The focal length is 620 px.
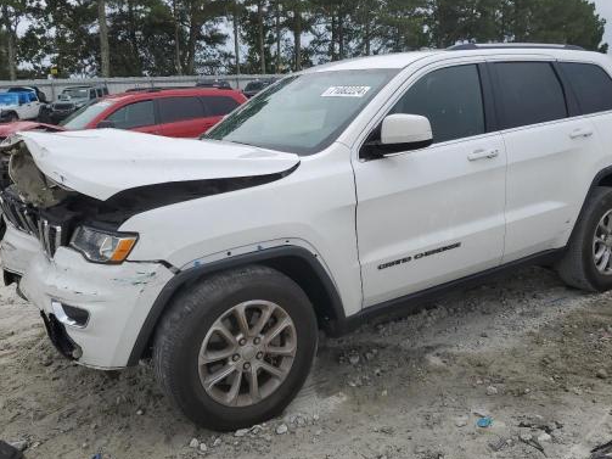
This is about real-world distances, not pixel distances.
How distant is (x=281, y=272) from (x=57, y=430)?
4.67 ft

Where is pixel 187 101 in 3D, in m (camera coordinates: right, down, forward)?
(-1.91, -2.07, 10.10)

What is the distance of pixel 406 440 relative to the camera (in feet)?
9.69

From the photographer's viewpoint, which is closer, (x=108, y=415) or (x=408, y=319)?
(x=108, y=415)

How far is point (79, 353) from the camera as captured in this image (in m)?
2.84

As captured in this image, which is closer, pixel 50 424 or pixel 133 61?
pixel 50 424

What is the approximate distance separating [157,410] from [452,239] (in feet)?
6.20

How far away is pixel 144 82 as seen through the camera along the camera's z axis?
34.9 meters

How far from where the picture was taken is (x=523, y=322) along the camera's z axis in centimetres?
418

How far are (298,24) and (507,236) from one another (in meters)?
42.9

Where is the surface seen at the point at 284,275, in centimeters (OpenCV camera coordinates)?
(-11, 23, 306)

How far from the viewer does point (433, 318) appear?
429 cm

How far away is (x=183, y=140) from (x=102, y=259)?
40.4 inches

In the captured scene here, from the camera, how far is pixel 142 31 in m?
44.3

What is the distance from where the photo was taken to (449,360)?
3685mm

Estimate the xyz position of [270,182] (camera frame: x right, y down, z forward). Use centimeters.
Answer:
(-17, -23, 299)

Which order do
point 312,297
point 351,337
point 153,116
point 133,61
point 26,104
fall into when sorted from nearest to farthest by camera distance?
point 312,297, point 351,337, point 153,116, point 26,104, point 133,61

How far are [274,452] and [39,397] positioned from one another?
1.50 m

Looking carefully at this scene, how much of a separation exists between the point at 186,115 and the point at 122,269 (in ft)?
25.2

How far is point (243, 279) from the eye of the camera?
2.89 metres

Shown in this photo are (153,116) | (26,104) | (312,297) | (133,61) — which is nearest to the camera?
(312,297)

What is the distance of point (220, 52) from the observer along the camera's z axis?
47.9m
